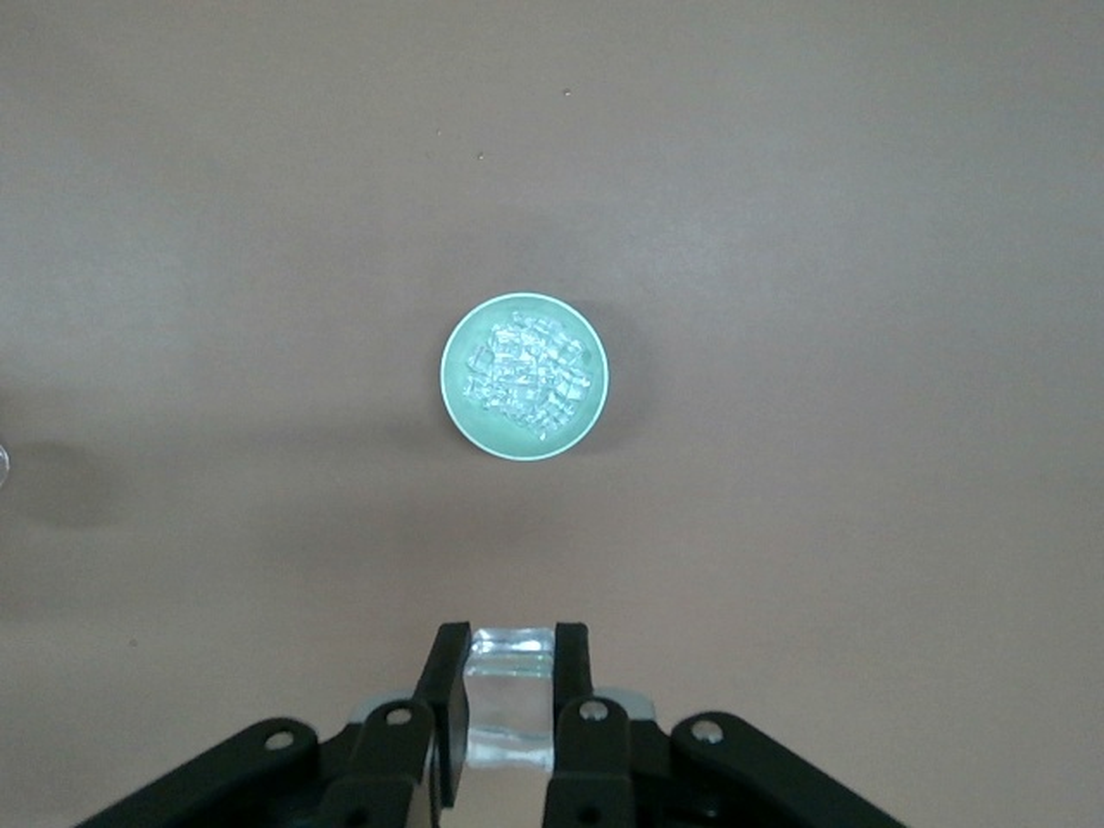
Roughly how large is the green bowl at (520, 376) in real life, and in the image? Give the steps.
Real size ≈ 13.9 cm
Edges: (440, 377), (609, 377)
Size in the image = 609 - 440 = 169 px
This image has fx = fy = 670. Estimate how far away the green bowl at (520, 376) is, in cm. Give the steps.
Distance = focal length * real size / size in the image = 670 * 13.9 / 169 = 55.1 cm
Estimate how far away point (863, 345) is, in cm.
57.3
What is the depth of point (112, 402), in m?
0.604
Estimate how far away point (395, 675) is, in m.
0.634
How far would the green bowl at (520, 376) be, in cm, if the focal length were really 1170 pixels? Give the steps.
Distance = focal length * real size / size in the image = 1170 * 13.9 / 169 = 96.2 cm
